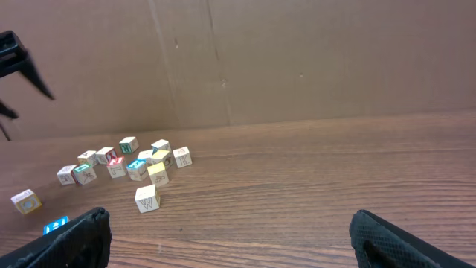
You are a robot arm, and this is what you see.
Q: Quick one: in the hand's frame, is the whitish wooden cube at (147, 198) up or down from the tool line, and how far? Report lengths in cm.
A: The gripper should go 18.0 centimetres down.
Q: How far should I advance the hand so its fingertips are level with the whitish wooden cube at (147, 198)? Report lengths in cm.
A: About 23.0 centimetres.
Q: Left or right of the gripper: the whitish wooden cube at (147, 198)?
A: Left for the whitish wooden cube at (147, 198).
